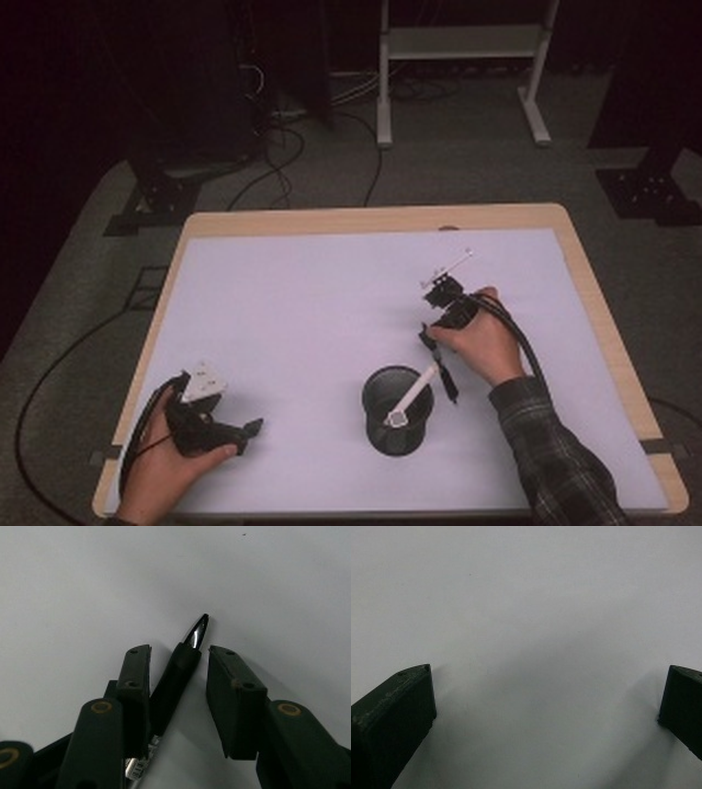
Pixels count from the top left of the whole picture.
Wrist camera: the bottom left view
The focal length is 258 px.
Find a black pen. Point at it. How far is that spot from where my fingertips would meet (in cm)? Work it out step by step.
Where the fingertips would meet: at (174, 666), depth: about 11.2 cm
Black pen: at (176, 676), depth: about 10.6 cm
Ahead = object depth - fingertip depth = 10.6 - 11.2 = -0.6 cm
Right of the fingertips: about 0.0 cm
Down from the fingertips: about 0.3 cm
Distance = sqrt(ahead^2 + right^2 + down^2) = sqrt((-0.6)^2 + 0.0^2 + 0.3^2) = 0.7 cm
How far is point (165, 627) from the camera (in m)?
0.119
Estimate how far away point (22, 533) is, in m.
0.135
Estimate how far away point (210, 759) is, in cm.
10.8
